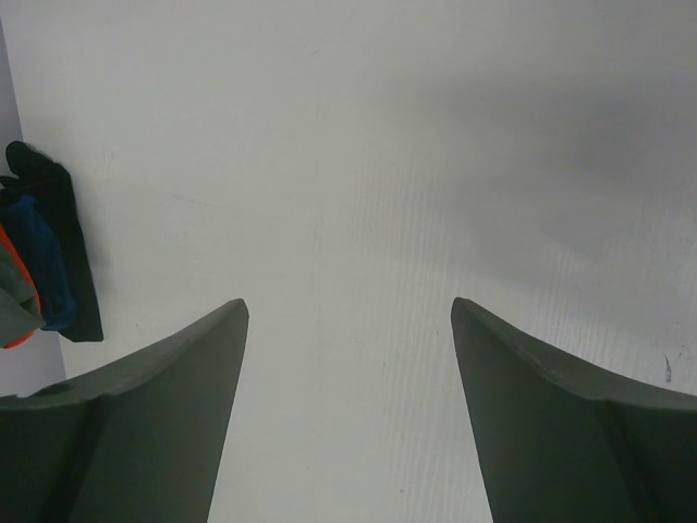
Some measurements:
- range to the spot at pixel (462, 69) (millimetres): 223
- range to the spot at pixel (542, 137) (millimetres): 206
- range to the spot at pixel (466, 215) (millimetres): 238
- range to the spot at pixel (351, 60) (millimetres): 262
